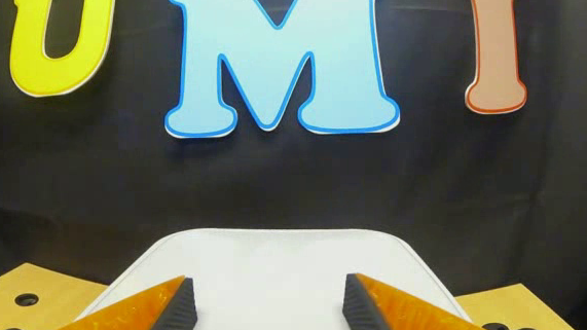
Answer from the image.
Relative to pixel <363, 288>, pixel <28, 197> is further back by 39.2 cm.
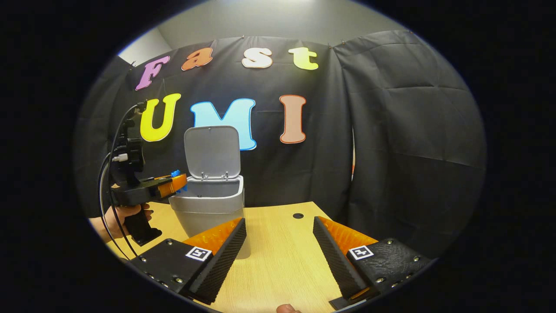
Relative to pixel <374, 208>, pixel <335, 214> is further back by 23.3 cm.
